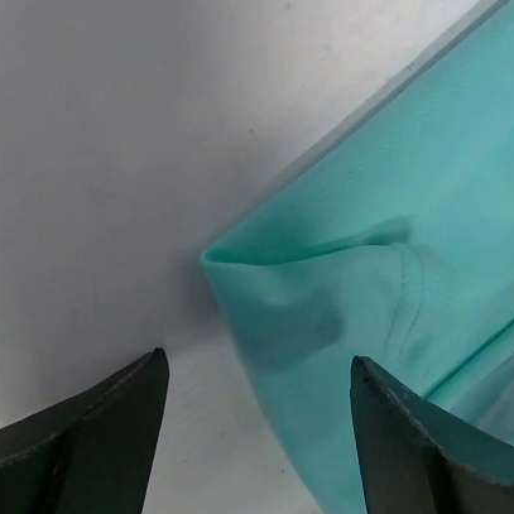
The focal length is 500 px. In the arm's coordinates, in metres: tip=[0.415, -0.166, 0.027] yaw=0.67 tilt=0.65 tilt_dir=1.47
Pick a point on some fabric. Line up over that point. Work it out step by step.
Fabric: pixel (484, 243)
Spot straight below the gripper: (239, 346)
Gap right in the picture ≈ 0.101 m
Gap up in the picture ≈ 0.022 m
Picture right, in the arm's axes = (cos(yaw), sin(yaw)) = (cos(0.67), sin(0.67)) = (0.784, 0.621)
Picture up, in the arm's axes = (-sin(yaw), cos(yaw)) = (-0.621, 0.784)
Move = gap right · picture right + gap up · picture up = 0.101 · (0.784, 0.621) + 0.022 · (-0.621, 0.784) = (0.066, 0.080) m
Goal = tip + move = (0.415, -0.166) + (0.066, 0.080) = (0.481, -0.086) m
Distance to move = √(0.066² + 0.080²) = 0.104 m
Lined up before moving (within 0.02 m)? 0.104 ≥ 0.02, so no
